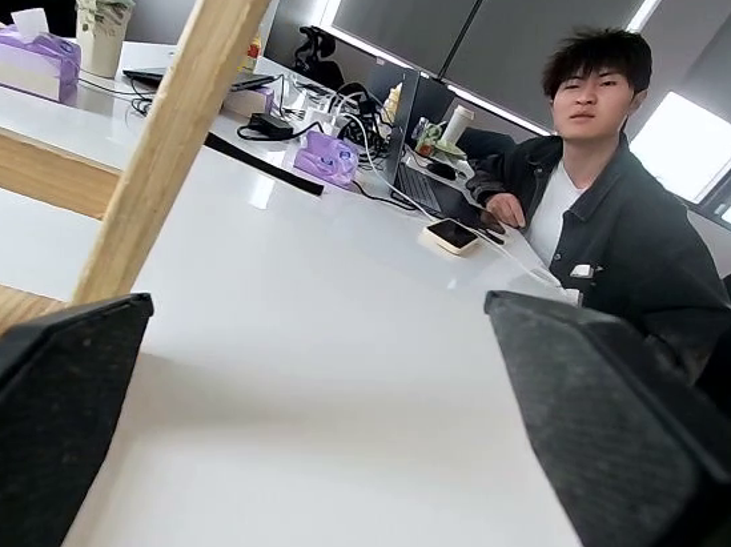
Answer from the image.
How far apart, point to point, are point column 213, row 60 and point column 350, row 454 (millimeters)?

233 mm.

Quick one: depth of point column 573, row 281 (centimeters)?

83.9 cm.

